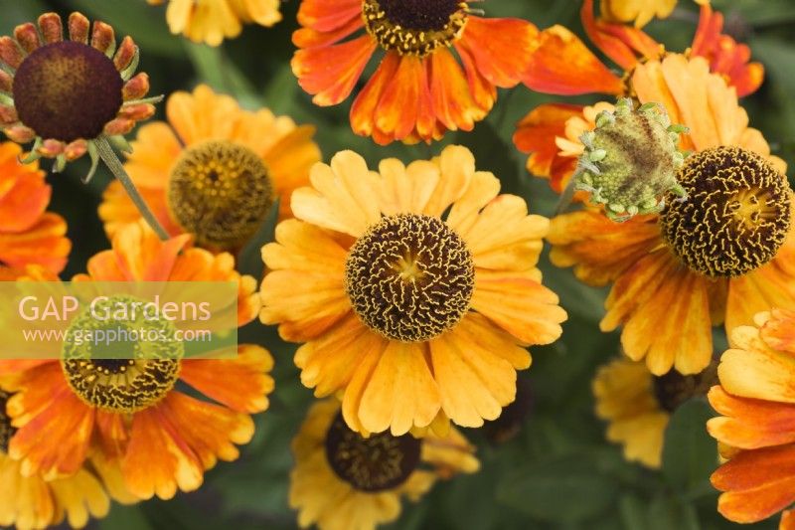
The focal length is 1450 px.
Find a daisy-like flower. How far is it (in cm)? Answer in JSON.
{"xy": [409, 289], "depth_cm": 23.2}
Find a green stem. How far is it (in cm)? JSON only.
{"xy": [128, 185], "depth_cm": 23.3}
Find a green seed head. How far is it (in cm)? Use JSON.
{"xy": [631, 160], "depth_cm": 21.7}
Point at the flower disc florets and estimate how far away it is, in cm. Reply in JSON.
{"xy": [728, 212], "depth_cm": 23.9}
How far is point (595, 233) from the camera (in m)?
0.241
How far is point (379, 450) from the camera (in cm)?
27.8
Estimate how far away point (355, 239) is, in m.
0.242
